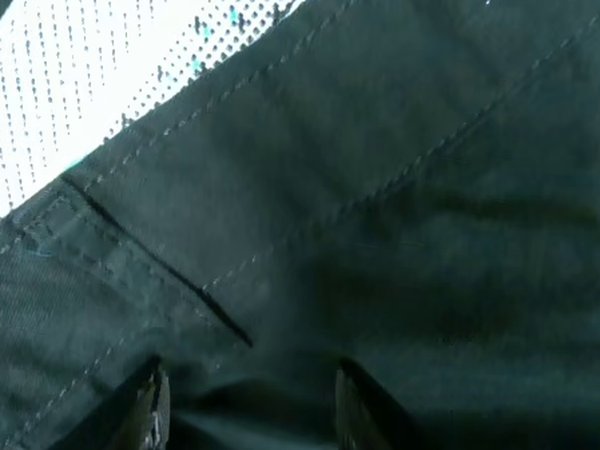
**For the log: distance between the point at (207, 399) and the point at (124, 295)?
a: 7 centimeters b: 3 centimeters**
b

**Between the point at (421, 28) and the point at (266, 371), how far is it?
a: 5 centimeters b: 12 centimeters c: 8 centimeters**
c

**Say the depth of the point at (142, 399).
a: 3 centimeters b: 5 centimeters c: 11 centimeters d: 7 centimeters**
d

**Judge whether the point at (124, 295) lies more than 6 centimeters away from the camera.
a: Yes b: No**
a

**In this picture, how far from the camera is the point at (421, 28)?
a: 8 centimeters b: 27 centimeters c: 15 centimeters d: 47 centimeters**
a

